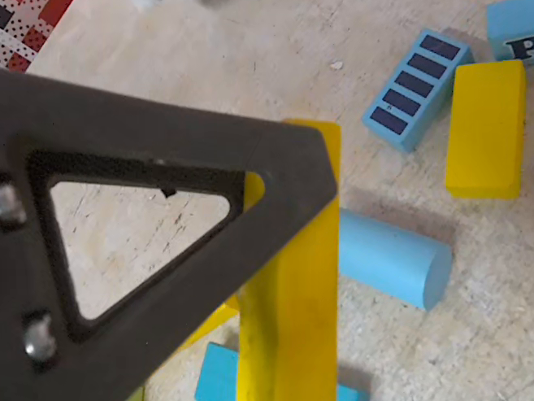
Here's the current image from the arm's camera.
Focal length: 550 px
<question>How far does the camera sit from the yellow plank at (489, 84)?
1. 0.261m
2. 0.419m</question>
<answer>1. 0.261m</answer>
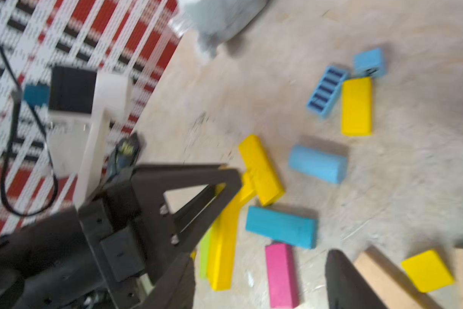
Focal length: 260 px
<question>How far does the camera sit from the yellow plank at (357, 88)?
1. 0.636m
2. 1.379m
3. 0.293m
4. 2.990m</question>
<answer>3. 0.293m</answer>
